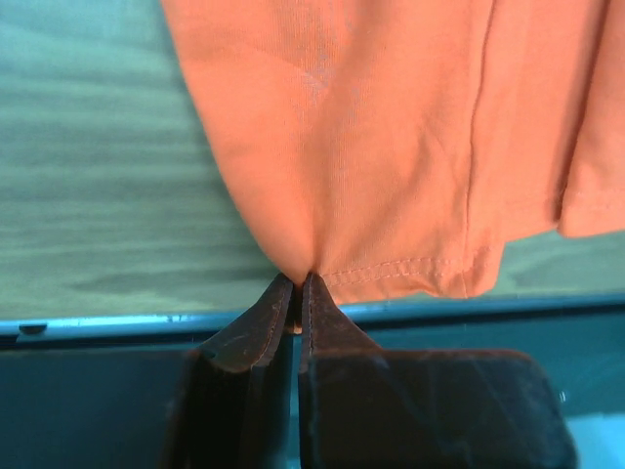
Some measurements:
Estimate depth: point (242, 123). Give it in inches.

4.4 in

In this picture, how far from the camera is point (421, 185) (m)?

0.135 m

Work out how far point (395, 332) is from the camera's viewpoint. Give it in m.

0.195 m

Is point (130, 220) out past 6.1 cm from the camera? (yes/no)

Yes

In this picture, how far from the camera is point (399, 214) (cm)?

13.9 cm

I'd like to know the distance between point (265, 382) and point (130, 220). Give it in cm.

8.8 cm

